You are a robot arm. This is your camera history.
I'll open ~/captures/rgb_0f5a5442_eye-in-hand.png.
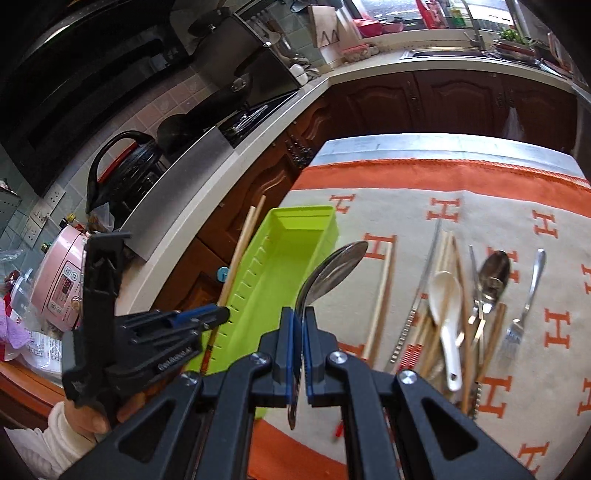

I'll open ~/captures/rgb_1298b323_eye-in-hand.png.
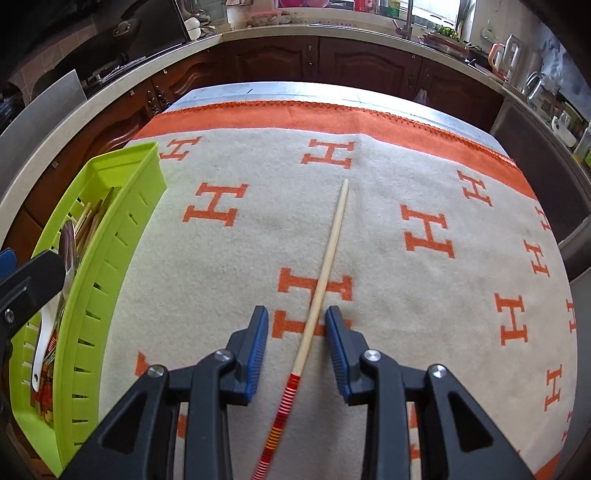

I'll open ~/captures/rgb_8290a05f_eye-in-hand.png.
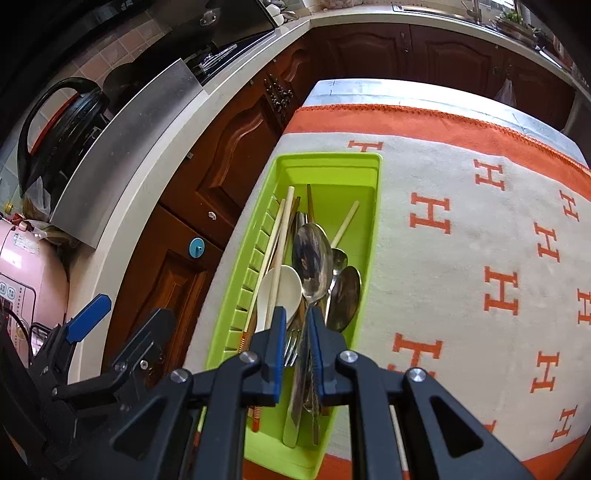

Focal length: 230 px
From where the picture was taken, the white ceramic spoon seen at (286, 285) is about 0.191 meters away.
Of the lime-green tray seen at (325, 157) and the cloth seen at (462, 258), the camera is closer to the cloth.
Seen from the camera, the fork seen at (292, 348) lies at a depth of 0.181 meters.
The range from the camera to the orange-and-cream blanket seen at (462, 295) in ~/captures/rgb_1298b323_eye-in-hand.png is 0.131 meters.
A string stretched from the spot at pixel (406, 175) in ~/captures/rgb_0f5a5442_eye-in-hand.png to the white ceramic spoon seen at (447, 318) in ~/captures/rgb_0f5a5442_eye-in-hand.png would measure 0.249 meters.
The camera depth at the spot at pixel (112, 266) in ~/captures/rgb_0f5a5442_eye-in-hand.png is 0.107 meters.
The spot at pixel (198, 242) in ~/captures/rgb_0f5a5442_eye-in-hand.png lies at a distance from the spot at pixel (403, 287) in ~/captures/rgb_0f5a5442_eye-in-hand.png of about 0.401 meters.
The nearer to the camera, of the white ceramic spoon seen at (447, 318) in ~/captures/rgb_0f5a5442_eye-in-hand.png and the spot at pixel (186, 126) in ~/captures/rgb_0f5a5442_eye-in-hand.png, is the white ceramic spoon seen at (447, 318) in ~/captures/rgb_0f5a5442_eye-in-hand.png.
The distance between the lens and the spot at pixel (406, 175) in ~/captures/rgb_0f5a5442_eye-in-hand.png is 0.334 meters.
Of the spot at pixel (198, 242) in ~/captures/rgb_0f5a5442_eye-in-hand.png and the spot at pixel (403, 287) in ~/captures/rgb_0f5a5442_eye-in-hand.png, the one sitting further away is the spot at pixel (198, 242) in ~/captures/rgb_0f5a5442_eye-in-hand.png.
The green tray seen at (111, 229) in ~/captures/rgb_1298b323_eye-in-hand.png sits 0.118 meters from the camera.
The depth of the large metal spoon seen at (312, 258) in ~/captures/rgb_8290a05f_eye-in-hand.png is 0.180 meters.
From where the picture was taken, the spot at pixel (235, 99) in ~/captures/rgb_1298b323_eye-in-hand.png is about 0.288 meters away.
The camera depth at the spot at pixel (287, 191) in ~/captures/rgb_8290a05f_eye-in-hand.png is 0.246 meters.
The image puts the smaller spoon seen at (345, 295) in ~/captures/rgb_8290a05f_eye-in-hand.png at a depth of 0.176 meters.
